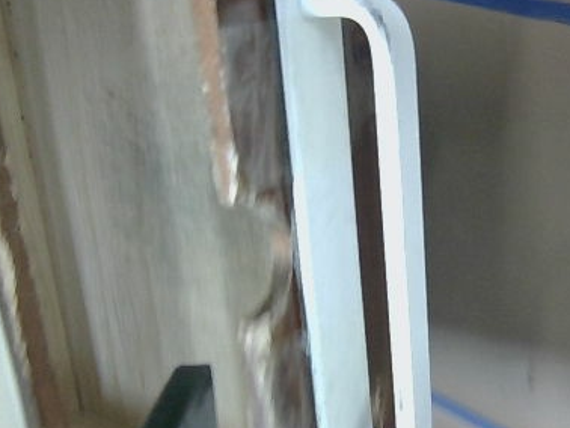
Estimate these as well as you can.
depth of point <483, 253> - 366mm
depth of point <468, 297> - 380mm
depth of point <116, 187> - 375mm
